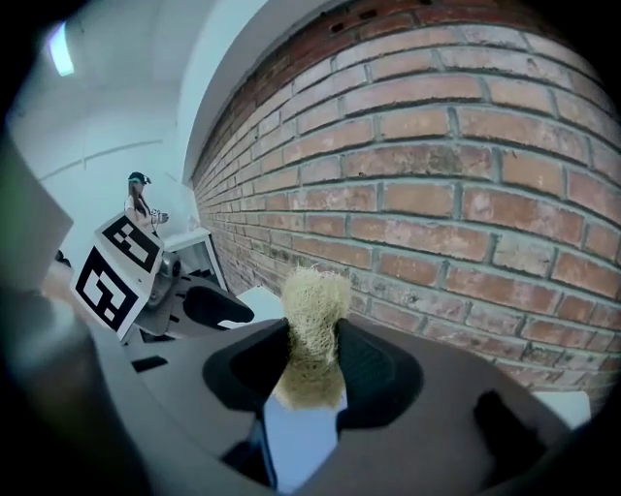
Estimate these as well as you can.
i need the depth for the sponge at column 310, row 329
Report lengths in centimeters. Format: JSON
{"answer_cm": 9.6}
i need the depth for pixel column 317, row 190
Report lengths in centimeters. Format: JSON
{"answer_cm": 31.2}
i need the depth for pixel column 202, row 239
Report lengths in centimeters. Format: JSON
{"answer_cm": 128.2}
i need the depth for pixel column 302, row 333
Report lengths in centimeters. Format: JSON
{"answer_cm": 9.6}
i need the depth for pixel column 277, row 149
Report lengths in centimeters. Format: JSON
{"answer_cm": 35.6}
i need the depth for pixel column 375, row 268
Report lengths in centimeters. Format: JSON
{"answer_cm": 27.5}
